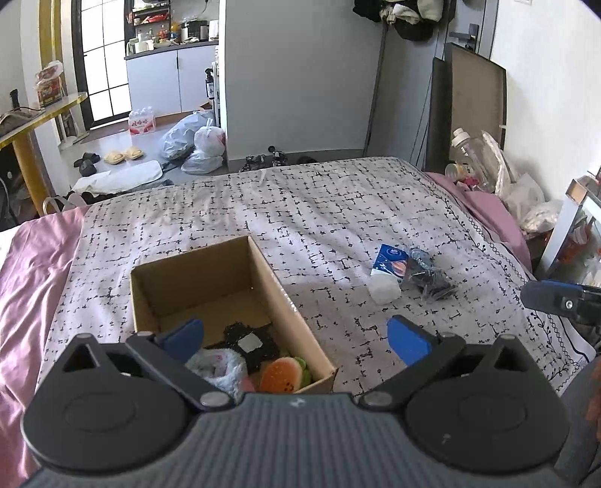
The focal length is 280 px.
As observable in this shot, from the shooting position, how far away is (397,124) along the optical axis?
4.675ft

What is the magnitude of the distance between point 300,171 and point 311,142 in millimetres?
1095

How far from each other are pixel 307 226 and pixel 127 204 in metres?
0.411

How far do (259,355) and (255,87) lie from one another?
142.5 centimetres

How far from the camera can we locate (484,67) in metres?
0.663

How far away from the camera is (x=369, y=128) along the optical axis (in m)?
1.688

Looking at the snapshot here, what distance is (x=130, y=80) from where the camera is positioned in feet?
6.003

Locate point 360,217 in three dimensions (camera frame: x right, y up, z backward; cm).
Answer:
(12.7, 6.9, -55.5)

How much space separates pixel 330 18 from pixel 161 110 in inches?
69.69

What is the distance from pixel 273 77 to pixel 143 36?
5.907 feet

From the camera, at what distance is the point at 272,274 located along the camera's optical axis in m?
0.294

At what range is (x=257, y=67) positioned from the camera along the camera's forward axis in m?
1.228

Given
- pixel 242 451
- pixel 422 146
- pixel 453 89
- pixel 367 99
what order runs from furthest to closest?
pixel 367 99
pixel 422 146
pixel 453 89
pixel 242 451

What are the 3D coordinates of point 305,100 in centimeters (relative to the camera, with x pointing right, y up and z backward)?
(5.1, 86.9, -144.8)

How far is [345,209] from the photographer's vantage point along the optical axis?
0.569 meters

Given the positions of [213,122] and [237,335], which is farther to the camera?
[213,122]

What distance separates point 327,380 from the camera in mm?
212

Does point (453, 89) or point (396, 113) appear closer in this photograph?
point (453, 89)

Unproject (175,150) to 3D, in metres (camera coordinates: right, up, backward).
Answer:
(-0.730, 0.607, -1.500)

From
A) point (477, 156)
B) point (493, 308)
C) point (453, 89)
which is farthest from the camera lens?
point (477, 156)

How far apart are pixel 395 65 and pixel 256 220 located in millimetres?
1404

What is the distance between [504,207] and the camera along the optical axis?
1.921 feet
